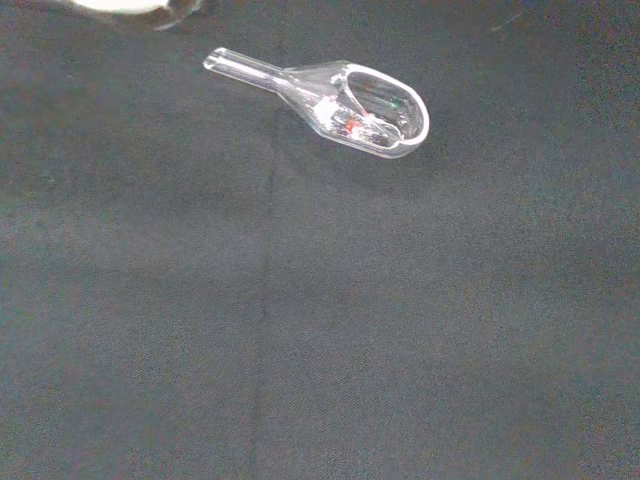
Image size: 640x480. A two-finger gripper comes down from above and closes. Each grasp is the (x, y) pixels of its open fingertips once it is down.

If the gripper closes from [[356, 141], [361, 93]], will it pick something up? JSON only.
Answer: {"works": false, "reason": "too_narrow"}

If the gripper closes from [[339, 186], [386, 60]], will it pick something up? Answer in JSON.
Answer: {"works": true}

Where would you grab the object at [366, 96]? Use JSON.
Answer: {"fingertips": [[334, 55], [364, 181]]}

